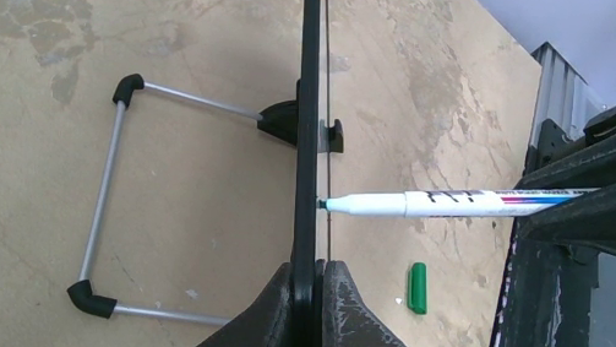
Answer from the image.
(1) How far forward until the jaws are level with the board at pixel x=454, y=131?
Solution: The board at pixel x=454, y=131 is 344 millimeters ahead.
(2) The board at pixel x=454, y=131 is on the left or the right of the end effector?
Solution: Easy: right.
